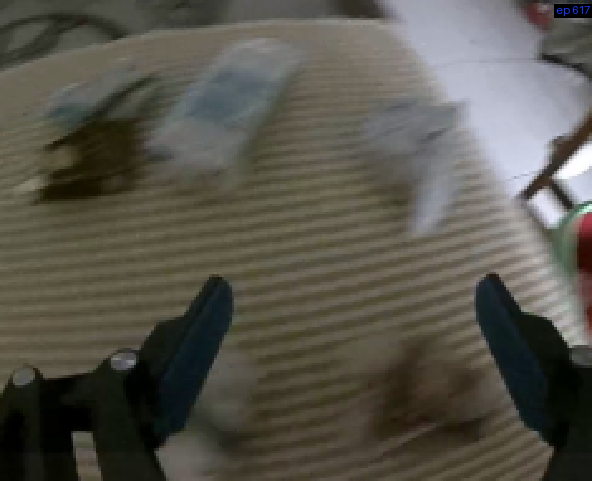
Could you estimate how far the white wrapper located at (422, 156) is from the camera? Roughly 8.4 inches from the viewpoint.
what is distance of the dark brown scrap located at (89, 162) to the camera I'd estimate 8.8 inches.
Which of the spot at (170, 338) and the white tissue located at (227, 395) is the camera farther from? The white tissue located at (227, 395) lies farther out.
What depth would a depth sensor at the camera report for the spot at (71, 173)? About 8.6 inches.
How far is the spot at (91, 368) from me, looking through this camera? It's 7.8 inches away.
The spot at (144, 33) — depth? 12.1 inches or so.
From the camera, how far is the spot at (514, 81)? 54.2 inches from the camera.
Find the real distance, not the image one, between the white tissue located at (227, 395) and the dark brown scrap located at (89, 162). Around 6.5 inches.
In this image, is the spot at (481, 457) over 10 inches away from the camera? no
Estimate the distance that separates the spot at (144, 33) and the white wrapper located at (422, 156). They're about 11.0 inches apart.
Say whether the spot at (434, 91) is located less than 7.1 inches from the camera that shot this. no
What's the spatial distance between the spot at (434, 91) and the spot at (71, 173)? Somewhere around 11.4 inches.
